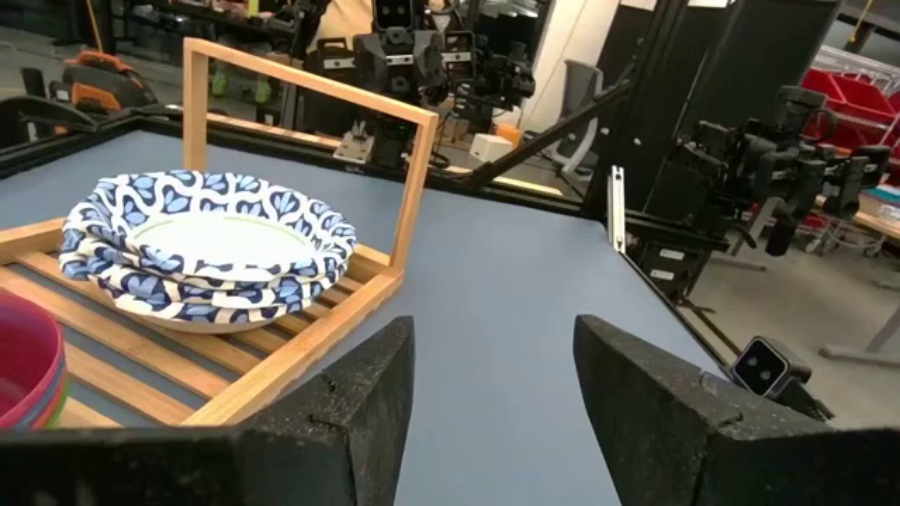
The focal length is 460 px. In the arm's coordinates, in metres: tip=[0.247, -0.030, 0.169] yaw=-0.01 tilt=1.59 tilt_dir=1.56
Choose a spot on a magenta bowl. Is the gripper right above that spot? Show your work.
Magenta bowl: at (21, 361)
Where the gripper would land: below the picture
Gap right in the picture ≈ -0.190 m
Gap up in the picture ≈ 0.086 m
Picture right, in the arm's axes = (cos(yaw), sin(yaw)) = (cos(-0.01), sin(-0.01)) = (1.000, -0.010)
Picture up, in the arm's axes = (-sin(yaw), cos(yaw)) = (0.010, 1.000)
Move = gap right × picture right + gap up × picture up = -0.190 × (1.000, -0.010) + 0.086 × (0.010, 1.000) = (-0.189, 0.088) m
Target = tip + move = (0.247, -0.030) + (-0.189, 0.088) = (0.058, 0.058) m
Distance to move = √((-0.189)² + 0.088²) = 0.208 m
Lined up (within 0.02 m)? 0.208 ≥ 0.02, so no
